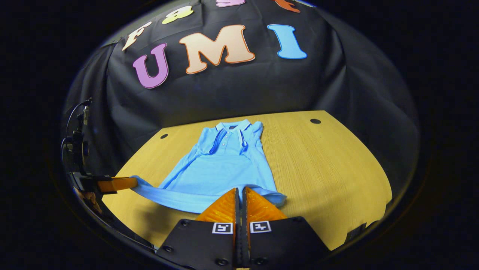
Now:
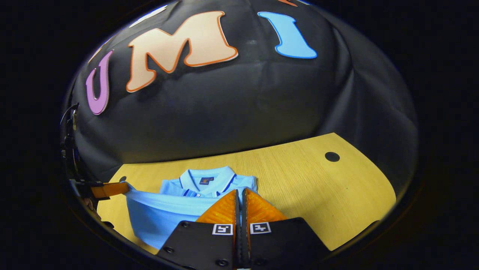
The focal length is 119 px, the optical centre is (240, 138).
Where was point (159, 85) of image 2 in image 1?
[209, 71]
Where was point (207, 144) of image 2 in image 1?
[235, 108]
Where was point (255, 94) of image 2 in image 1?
[264, 80]
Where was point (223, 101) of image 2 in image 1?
[246, 83]
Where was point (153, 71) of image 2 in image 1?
[205, 63]
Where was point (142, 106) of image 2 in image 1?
[195, 83]
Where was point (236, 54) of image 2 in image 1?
[254, 57]
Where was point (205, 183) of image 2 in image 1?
[231, 129]
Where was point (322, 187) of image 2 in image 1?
[301, 132]
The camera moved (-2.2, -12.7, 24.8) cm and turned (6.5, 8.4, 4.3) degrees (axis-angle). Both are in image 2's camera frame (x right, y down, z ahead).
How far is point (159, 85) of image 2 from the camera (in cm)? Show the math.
Same point in image 1: (209, 71)
Lens distortion: too large to triangulate
Depth by eye ≈ 25.3 cm
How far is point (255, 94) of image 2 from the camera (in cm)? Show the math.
Same point in image 1: (264, 80)
Lens distortion: too large to triangulate
Depth by eye ≈ 31.7 cm
